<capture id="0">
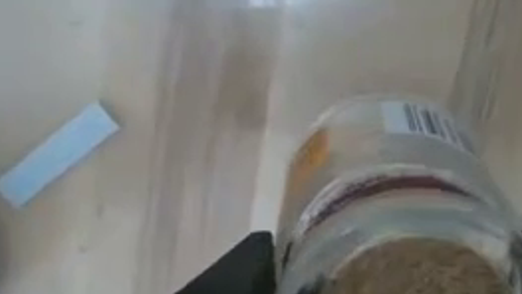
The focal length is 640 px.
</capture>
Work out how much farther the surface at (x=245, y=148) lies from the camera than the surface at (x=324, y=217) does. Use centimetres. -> 8.4 cm
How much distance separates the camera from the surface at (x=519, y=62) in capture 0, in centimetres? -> 14.7 cm
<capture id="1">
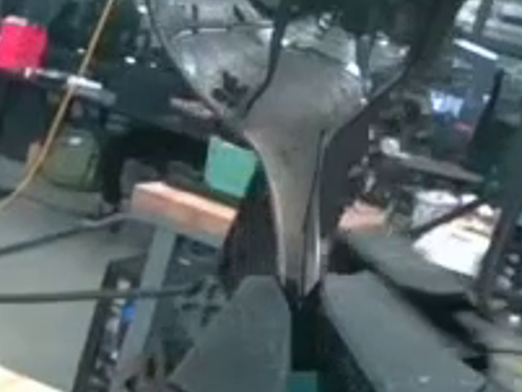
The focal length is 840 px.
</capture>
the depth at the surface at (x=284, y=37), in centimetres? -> 10.4 cm
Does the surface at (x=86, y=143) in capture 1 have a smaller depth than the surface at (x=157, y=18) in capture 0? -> No
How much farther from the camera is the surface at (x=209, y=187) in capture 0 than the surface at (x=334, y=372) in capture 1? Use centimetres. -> 8.8 cm
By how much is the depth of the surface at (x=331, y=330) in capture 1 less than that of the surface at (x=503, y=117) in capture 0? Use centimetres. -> 6.2 cm
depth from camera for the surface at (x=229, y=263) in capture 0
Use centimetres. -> 9.2 cm
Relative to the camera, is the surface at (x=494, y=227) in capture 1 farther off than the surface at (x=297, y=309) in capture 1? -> Yes
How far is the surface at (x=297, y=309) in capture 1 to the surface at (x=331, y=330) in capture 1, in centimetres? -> 0.8 cm
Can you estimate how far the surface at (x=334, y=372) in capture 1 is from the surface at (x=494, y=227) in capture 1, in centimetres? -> 212.6 cm
